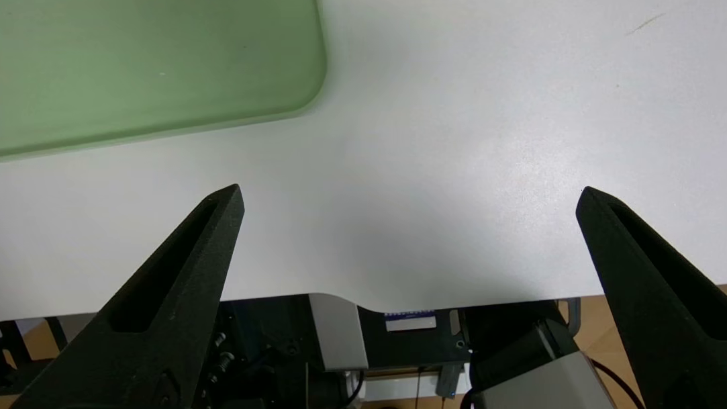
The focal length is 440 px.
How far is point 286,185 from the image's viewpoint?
0.329 m

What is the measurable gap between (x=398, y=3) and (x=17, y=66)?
0.281 m

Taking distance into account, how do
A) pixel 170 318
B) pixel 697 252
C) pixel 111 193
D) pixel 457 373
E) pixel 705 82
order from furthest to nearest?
pixel 457 373 > pixel 111 193 > pixel 697 252 > pixel 705 82 > pixel 170 318

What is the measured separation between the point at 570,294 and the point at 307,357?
313 millimetres

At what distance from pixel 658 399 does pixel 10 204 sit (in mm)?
451

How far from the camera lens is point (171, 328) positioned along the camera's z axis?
78 mm

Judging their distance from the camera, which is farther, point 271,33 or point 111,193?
point 111,193

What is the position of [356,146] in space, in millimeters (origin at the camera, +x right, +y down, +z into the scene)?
(-5, -42, 314)

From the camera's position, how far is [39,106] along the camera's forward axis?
0.332 m

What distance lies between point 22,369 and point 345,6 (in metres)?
0.604

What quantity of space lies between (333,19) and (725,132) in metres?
0.268

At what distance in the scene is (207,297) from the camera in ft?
0.310

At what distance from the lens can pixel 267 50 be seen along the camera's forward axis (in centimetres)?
30.1

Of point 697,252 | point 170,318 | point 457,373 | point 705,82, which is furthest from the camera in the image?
point 457,373

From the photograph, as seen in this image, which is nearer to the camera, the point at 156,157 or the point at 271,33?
the point at 271,33

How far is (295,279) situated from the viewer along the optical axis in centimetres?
35.2

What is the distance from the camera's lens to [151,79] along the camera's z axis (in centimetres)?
31.6

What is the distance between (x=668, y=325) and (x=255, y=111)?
0.285m

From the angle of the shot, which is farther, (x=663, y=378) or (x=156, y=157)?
(x=156, y=157)

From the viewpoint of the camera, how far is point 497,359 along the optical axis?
0.333 m

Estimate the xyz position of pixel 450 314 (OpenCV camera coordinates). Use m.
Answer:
(0.093, 0.118, 0.461)

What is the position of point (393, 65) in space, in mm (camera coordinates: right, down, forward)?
(20, -93, 296)

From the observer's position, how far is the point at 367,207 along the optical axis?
32.7 cm
